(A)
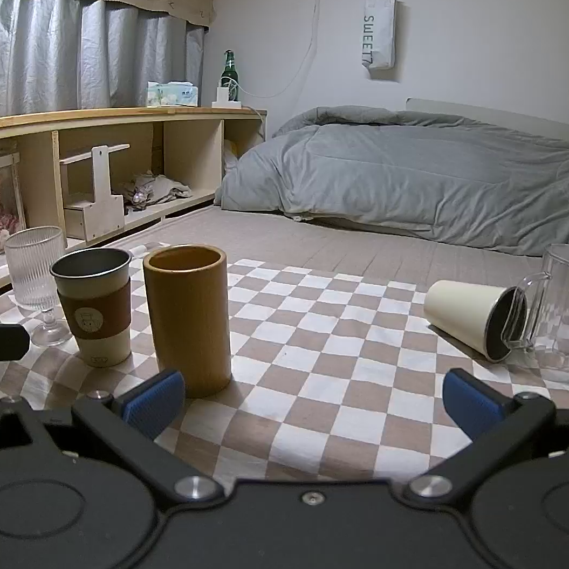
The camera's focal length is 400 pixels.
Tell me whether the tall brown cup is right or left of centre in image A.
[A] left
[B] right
[A]

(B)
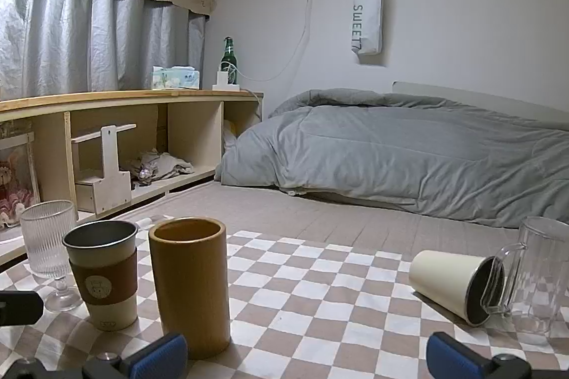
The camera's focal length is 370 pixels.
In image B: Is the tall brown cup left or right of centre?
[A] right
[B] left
[B]

